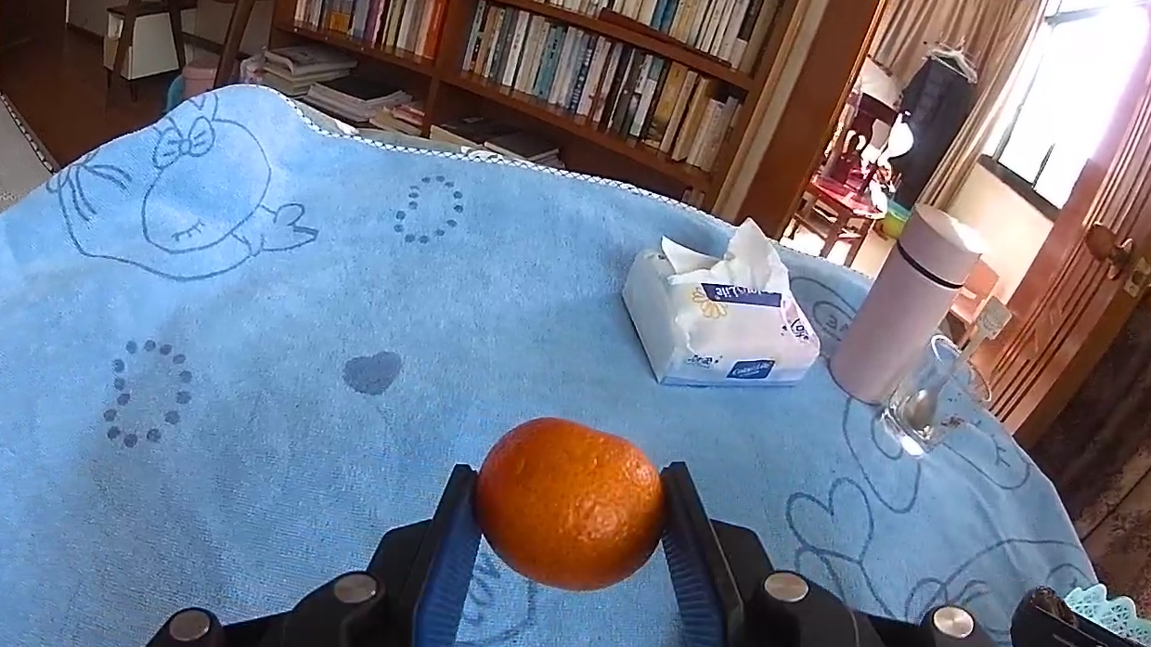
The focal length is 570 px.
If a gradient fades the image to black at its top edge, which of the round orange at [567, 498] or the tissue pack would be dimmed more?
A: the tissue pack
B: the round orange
A: the tissue pack
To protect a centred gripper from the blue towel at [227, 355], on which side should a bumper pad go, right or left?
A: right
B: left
B: left
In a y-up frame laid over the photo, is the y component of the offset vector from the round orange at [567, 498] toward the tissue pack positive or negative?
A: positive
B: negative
A: positive
